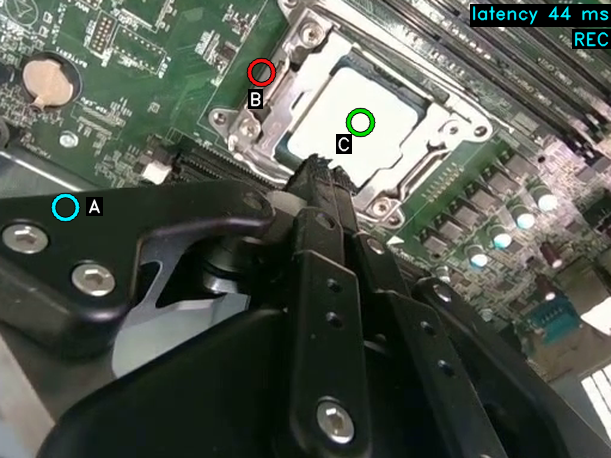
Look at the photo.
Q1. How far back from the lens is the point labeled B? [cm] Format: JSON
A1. {"result_cm": 18.4}

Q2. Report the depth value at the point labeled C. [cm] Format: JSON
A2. {"result_cm": 19.0}

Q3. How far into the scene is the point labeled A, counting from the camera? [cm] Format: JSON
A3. {"result_cm": 7.8}

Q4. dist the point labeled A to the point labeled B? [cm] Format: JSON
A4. {"result_cm": 12.4}

